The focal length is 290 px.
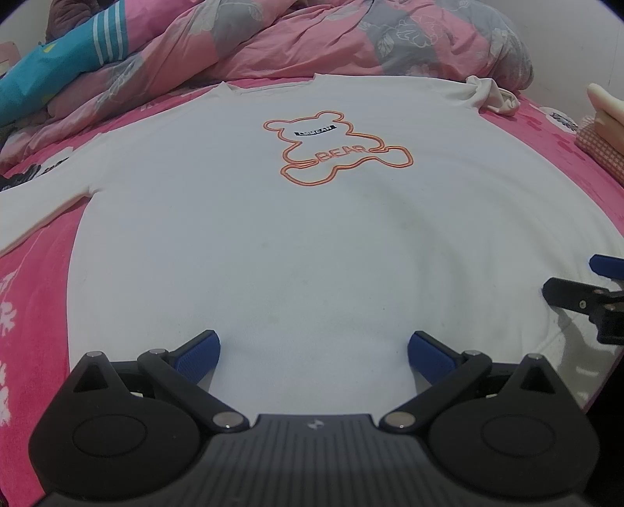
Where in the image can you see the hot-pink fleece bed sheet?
(35, 273)

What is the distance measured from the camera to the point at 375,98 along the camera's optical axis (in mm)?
388

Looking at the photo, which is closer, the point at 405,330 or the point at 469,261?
the point at 405,330

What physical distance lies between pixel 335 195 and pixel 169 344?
6.27 inches

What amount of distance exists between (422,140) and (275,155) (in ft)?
0.55

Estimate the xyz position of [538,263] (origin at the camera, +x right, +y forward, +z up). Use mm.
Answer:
(170, 174, 3)

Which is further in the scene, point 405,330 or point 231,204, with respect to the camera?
point 231,204

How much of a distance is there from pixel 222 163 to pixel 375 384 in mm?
239

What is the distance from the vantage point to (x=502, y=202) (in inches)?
8.72

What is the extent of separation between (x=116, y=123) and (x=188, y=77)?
18.9cm

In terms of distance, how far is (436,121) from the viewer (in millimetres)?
340

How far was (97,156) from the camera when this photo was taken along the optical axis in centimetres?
31.3

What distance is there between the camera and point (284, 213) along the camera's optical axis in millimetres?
210

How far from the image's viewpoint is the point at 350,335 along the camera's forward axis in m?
0.15

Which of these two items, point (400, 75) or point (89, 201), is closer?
point (89, 201)

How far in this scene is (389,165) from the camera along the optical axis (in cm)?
25.4

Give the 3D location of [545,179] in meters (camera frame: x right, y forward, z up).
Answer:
(0.271, 0.250, 0.104)

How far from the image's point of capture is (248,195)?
226 mm

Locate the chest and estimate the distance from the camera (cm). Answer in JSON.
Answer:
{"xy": [329, 144], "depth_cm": 28.3}
